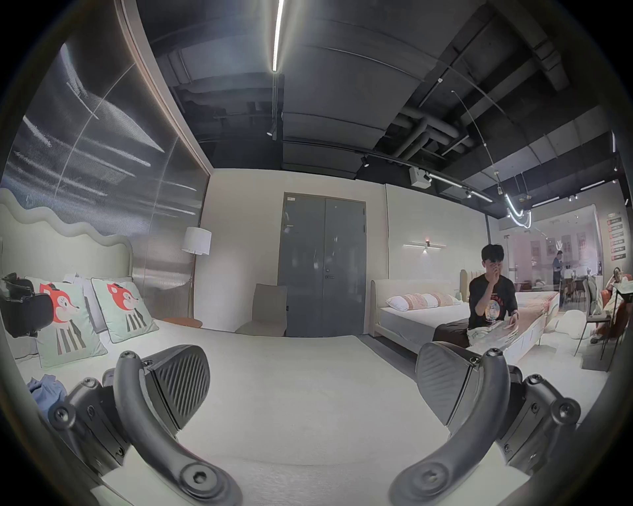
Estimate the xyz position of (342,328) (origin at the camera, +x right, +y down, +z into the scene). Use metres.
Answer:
(0.421, 1.227, 2.914)

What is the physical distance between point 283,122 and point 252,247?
1.868m

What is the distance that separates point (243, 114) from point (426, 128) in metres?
3.293

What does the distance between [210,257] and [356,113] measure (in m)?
2.857

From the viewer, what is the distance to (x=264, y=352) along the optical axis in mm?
932

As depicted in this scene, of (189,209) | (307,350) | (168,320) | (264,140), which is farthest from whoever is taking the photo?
(264,140)

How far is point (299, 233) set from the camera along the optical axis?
297.8 centimetres

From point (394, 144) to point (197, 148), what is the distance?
140.13 inches

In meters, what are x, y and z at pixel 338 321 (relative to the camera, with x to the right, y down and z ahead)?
(0.363, 1.097, 2.918)

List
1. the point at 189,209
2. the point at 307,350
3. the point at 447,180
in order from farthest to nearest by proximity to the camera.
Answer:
the point at 447,180, the point at 189,209, the point at 307,350

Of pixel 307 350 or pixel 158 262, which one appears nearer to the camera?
pixel 307 350

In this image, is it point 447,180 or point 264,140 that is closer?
point 447,180

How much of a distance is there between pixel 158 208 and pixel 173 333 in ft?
4.817

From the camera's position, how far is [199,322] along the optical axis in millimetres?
1629

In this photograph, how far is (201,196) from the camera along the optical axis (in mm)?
2666

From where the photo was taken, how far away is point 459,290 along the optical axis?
3341 mm

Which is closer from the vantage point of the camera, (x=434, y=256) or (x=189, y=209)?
(x=189, y=209)

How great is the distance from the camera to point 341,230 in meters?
3.099

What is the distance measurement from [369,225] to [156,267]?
126.68 inches

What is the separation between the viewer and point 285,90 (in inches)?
56.24

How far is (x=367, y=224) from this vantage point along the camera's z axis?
3185mm

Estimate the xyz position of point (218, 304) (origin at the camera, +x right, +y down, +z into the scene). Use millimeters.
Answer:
(-1519, 777, 2588)

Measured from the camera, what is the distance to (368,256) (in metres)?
3.116
